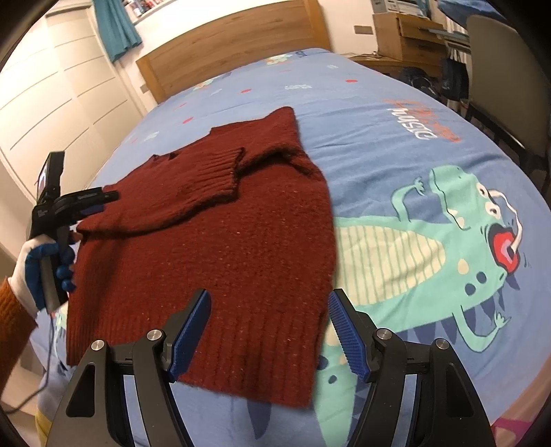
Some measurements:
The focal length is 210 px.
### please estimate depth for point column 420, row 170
Looking through the camera, point column 420, row 170 is about 21.4 centimeters away.

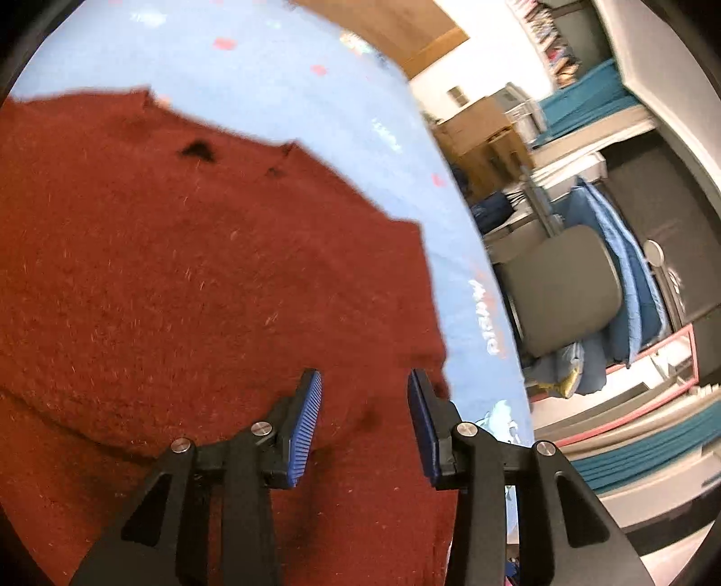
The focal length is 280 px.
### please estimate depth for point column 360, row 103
Looking through the camera, point column 360, row 103 is about 58.9 centimeters away.

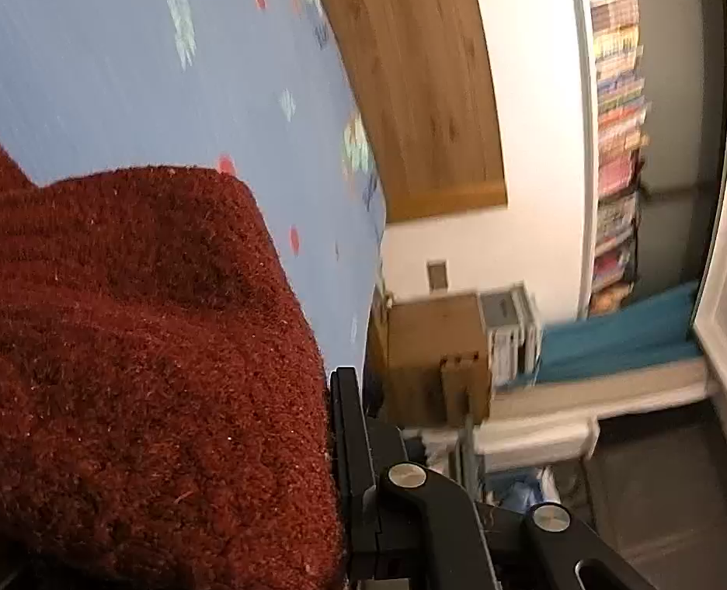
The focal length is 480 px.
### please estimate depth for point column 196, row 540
Looking through the camera, point column 196, row 540 is about 5.7 centimeters away.

